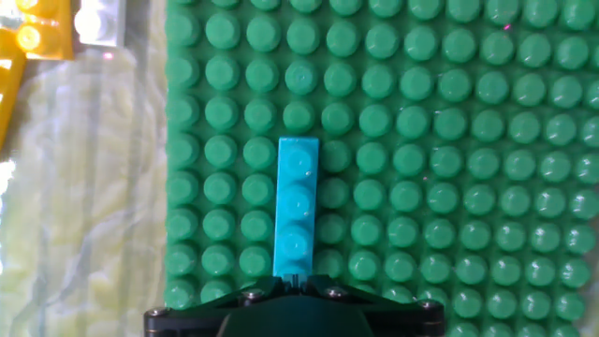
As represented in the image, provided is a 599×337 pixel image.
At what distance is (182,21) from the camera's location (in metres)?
0.331

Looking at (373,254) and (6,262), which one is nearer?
(373,254)

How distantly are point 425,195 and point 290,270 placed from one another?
5.23 inches

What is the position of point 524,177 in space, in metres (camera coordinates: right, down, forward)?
(0.189, 0.011, 0.361)

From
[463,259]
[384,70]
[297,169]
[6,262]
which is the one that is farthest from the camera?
[6,262]

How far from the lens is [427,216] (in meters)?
0.366

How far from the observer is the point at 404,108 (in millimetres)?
353

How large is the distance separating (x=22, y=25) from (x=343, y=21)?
0.266 m

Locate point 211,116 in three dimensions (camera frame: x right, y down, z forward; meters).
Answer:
(-0.073, -0.039, 0.343)

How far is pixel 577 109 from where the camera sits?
1.184 ft

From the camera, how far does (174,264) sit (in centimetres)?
35.7

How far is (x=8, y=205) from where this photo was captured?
405mm

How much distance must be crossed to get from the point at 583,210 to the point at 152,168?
0.391m

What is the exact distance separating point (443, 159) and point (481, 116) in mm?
48

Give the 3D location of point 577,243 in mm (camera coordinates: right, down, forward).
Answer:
(239, 68, 368)

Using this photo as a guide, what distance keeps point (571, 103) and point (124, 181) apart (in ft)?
1.325

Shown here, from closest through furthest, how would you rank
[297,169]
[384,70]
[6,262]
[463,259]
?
[297,169] < [384,70] < [463,259] < [6,262]

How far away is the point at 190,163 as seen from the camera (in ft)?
1.148

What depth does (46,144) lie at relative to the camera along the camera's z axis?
1.312 feet

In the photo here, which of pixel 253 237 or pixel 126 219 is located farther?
pixel 126 219

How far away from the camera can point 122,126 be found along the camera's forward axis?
40.1 cm

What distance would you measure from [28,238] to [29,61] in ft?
0.550
